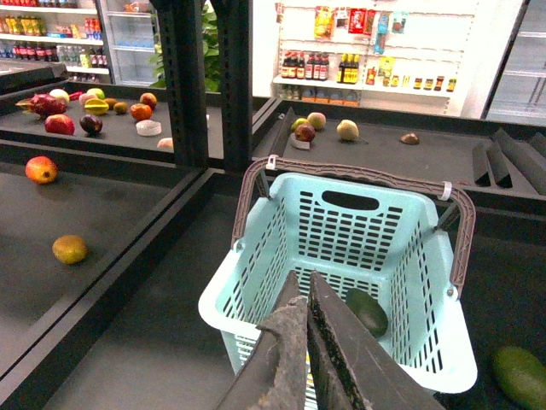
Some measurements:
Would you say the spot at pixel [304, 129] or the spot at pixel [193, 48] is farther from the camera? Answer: spot at pixel [304, 129]
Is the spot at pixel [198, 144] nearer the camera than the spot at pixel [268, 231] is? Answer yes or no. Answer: No.
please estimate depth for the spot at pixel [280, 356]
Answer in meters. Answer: 0.069
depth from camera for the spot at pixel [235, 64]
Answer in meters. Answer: 0.819
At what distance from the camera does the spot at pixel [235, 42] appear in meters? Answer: 0.793
